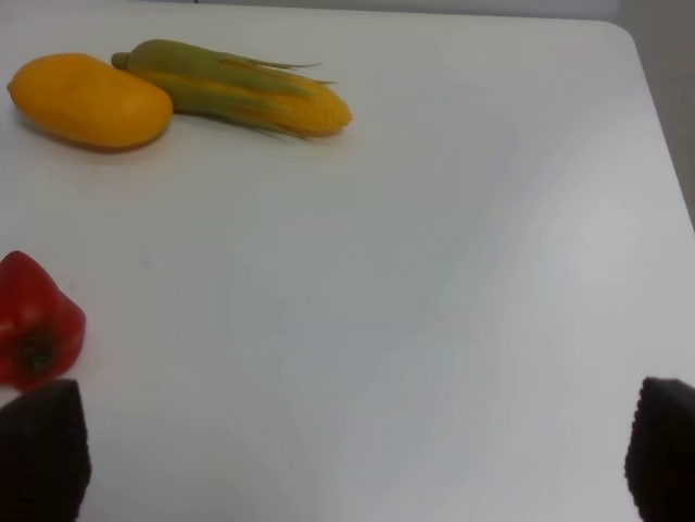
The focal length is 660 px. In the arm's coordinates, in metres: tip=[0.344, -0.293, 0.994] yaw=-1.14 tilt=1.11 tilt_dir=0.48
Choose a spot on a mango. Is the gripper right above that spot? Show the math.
Mango: pixel (90, 100)
Where the gripper would land: below the picture
Error right in the picture ~ -0.186 m
Error up in the picture ~ 0.334 m
Picture right, in the arm's axes = (cos(yaw), sin(yaw)) = (cos(-1.14), sin(-1.14)) = (0.418, -0.909)
Picture up, in the arm's axes = (-sin(yaw), cos(yaw)) = (0.909, 0.418)
Move = error right * picture right + error up * picture up = -0.186 * (0.418, -0.909) + 0.334 * (0.909, 0.418) = (0.226, 0.309) m
Target = tip + move = (0.344, -0.293) + (0.226, 0.309) = (0.570, 0.016) m
Length of the move = sqrt(0.226**2 + 0.309**2) = 0.383 m
Lined up (within 0.02 m)? 0.383 >= 0.02, so no
